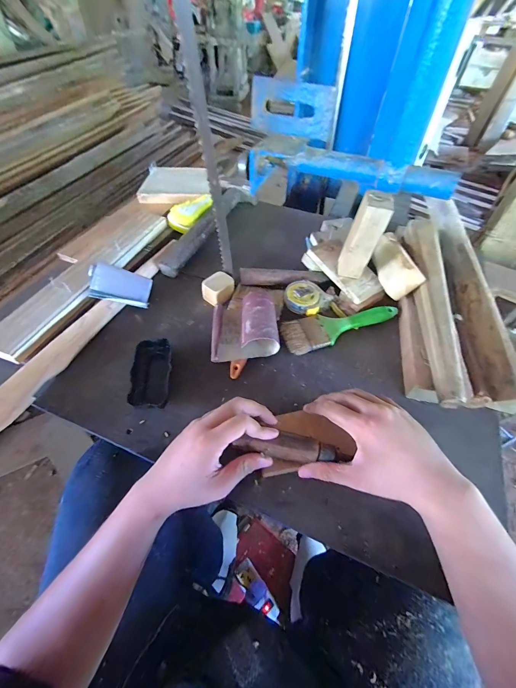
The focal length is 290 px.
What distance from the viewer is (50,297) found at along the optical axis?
1.554 feet

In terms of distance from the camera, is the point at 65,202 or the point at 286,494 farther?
the point at 65,202

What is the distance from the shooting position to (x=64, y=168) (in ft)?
4.356

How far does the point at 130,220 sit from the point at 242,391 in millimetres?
488

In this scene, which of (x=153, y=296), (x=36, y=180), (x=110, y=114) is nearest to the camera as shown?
(x=153, y=296)

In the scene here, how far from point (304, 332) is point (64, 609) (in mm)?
425

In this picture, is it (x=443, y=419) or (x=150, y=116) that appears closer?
(x=443, y=419)

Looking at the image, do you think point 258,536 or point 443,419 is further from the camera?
point 258,536

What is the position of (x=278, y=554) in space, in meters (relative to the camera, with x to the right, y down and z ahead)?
(0.053, 0.552, 0.765)

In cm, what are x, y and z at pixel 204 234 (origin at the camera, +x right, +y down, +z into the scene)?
(-10.9, -22.5, 60.1)

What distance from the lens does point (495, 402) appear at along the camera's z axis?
389 millimetres

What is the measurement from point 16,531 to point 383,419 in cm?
125.2

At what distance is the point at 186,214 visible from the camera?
61.8cm

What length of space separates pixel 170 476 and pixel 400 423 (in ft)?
0.796

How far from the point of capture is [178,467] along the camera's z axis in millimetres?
299

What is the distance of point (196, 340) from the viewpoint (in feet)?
1.545

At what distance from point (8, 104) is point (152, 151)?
60.8 centimetres

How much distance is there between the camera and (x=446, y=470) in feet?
0.913

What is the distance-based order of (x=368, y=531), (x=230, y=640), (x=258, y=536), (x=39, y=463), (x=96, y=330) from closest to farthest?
1. (x=368, y=531)
2. (x=230, y=640)
3. (x=96, y=330)
4. (x=258, y=536)
5. (x=39, y=463)

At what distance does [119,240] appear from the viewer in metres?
0.568

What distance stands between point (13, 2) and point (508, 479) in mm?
3442

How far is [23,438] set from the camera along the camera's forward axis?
1.090m

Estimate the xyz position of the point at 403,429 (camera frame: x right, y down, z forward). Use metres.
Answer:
(0.149, 0.087, 0.299)
